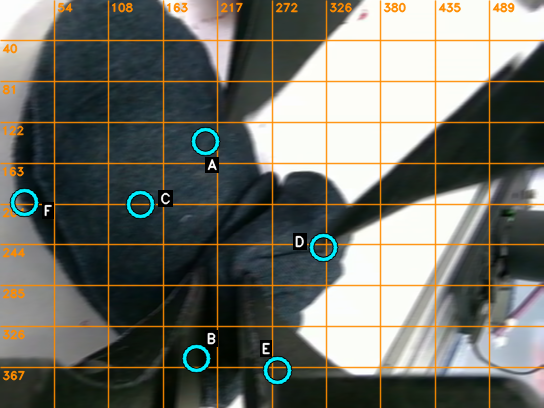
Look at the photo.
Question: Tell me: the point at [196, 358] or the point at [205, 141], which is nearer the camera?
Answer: point at [196, 358]

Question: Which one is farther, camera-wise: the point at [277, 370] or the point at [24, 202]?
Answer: point at [24, 202]

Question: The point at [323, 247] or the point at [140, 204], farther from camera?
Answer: point at [323, 247]

